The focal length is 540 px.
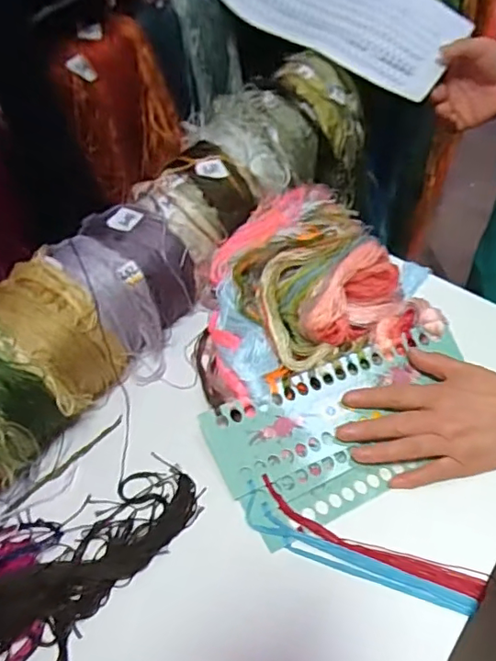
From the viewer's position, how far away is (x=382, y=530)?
412 millimetres

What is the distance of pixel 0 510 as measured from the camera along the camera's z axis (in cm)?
44.2

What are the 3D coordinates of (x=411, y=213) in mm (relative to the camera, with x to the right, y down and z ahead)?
(325, -213, 1075)

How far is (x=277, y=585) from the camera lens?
38.7cm

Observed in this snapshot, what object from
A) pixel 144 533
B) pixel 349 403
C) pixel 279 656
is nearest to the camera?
pixel 279 656

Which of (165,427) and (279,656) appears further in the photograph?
(165,427)

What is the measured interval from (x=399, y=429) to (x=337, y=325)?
11.2 centimetres

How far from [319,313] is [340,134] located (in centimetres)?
29.4

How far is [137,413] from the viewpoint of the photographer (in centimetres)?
50.0

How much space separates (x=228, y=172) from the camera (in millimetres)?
573

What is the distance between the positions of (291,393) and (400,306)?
6.05 inches

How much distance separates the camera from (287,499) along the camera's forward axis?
0.430 metres

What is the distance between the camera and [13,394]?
16.58 inches

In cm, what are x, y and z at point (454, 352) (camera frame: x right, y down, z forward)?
(19.9, 2.3, 50.0)

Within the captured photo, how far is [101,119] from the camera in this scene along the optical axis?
0.631m

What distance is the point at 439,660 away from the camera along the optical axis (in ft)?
1.104

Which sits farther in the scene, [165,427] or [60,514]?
[165,427]

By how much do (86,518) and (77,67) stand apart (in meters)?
0.425

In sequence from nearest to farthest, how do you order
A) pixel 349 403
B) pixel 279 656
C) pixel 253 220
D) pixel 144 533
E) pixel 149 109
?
pixel 279 656
pixel 144 533
pixel 349 403
pixel 253 220
pixel 149 109

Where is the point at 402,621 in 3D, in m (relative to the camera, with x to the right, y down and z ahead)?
(0.117, 0.219, 0.360)

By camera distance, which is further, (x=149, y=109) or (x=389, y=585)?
(x=149, y=109)

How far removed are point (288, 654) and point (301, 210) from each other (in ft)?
1.392

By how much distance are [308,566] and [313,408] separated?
139 millimetres
